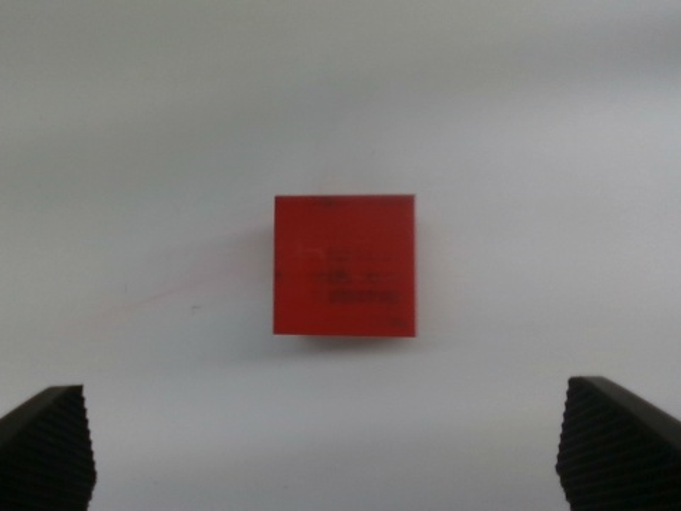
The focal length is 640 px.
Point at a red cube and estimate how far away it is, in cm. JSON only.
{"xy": [345, 266], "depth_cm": 23.1}
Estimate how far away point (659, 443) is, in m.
0.090
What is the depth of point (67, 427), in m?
0.108
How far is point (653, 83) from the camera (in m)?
0.272
